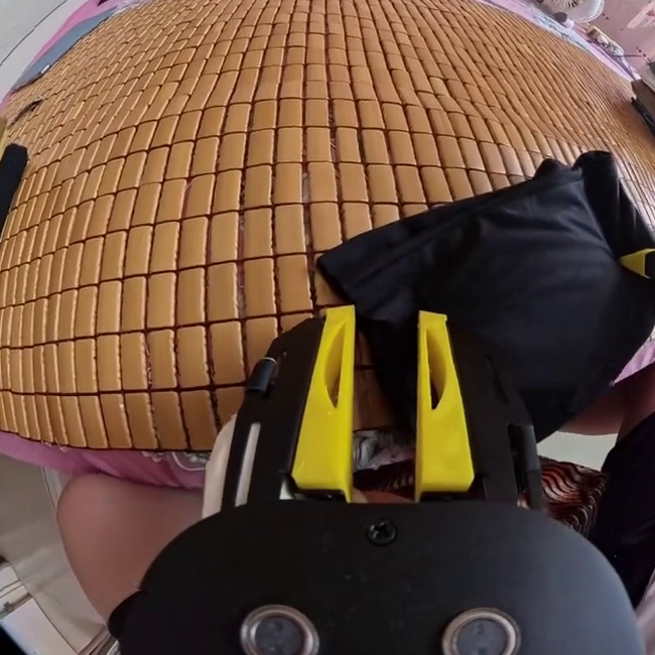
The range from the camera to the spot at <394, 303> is 7 inches.
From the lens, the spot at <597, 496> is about 8 inches away.
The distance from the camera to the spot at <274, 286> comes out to 7 inches.
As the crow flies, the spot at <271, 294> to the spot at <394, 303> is 3 inches.
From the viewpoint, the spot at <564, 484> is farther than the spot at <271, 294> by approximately 2 inches.
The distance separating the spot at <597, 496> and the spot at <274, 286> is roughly 16 inches.
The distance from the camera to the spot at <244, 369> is 7 inches.
